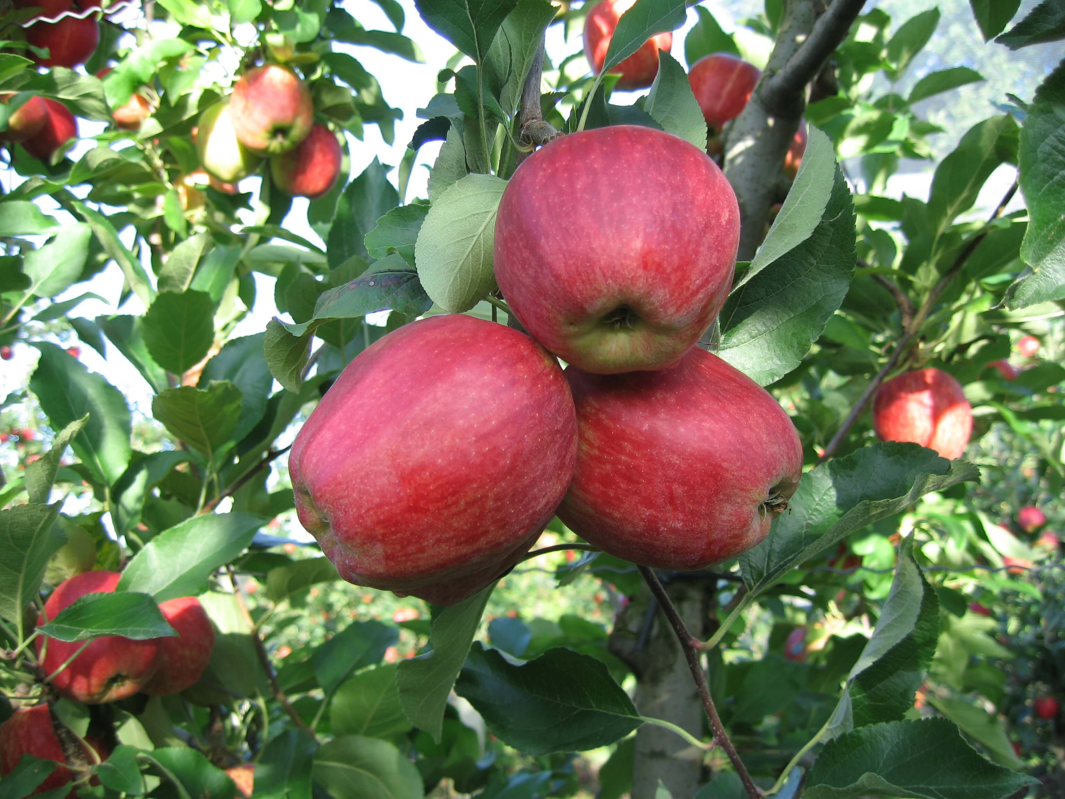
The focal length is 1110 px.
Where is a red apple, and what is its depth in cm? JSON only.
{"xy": [435, 457], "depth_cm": 28.6}
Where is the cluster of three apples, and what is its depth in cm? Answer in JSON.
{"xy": [541, 428], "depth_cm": 29.4}
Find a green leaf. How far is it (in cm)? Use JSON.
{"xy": [793, 294], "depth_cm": 35.8}
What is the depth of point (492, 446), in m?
0.287
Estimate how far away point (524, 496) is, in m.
0.292
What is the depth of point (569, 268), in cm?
28.3
